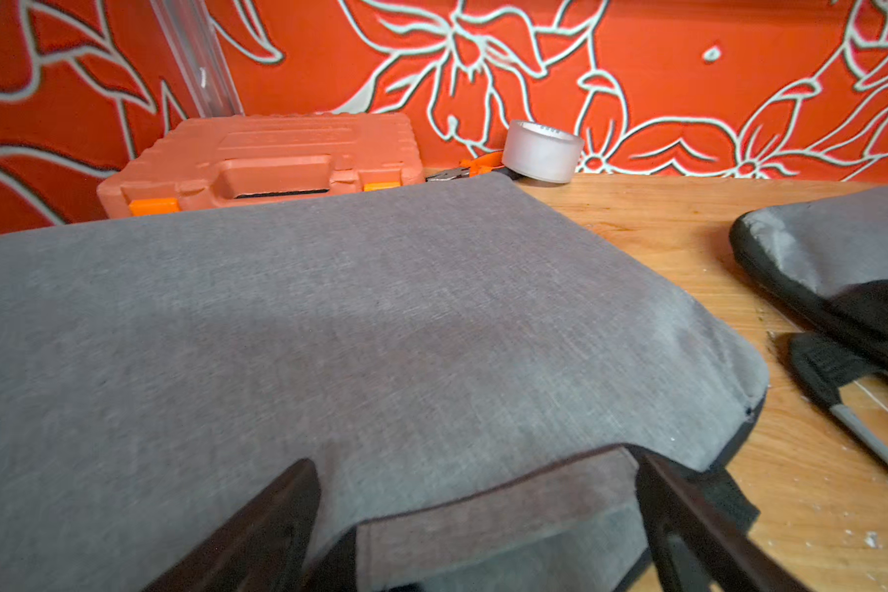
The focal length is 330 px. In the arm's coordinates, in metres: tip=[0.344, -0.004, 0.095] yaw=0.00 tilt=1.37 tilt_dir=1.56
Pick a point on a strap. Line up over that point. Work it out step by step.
Strap: pixel (506, 512)
Going straight down, the gripper lands at: (470, 508)
Error right in the picture ~ 0.012 m
Error up in the picture ~ -0.001 m
Picture right, in the arm's axes = (cos(yaw), sin(yaw)) = (cos(0.00), sin(0.00)) = (1.000, 0.000)
Picture up, in the arm's axes = (-sin(yaw), cos(yaw)) = (0.000, 1.000)
Move = error right * picture right + error up * picture up = 0.012 * (1.000, 0.000) + (-0.001) * (0.000, 1.000) = (0.012, -0.001) m
Target = tip + move = (0.344, -0.004) + (0.012, -0.001) = (0.356, -0.005) m
Length of the move = sqrt(0.012**2 + (-0.001)**2) = 0.012 m
Lined up before the move (within 0.02 m)? 0.012 < 0.02, so yes
